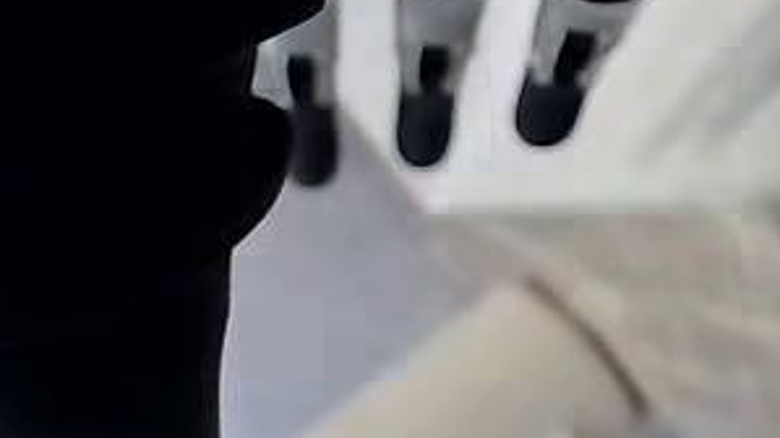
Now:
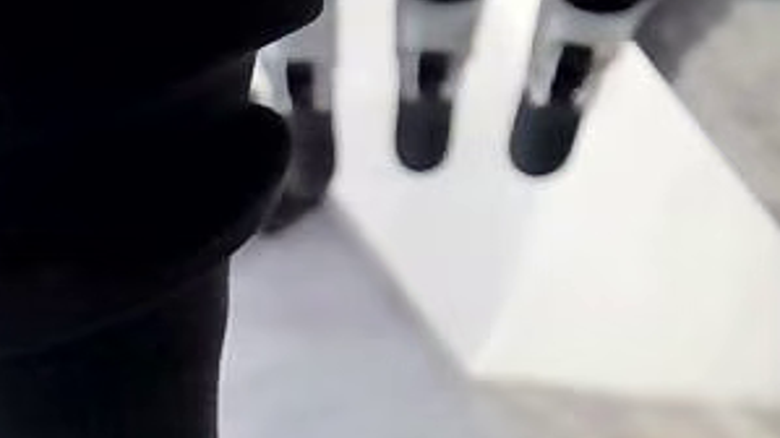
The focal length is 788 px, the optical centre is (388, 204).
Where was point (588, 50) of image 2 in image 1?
on the gripper
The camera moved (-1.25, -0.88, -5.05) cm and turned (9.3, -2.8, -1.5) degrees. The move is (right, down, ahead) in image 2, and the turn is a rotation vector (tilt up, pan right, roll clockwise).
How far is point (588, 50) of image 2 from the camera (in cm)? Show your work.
Match in image 1: it moves with the camera, so can't triangulate
Depth ≈ 13.4 cm
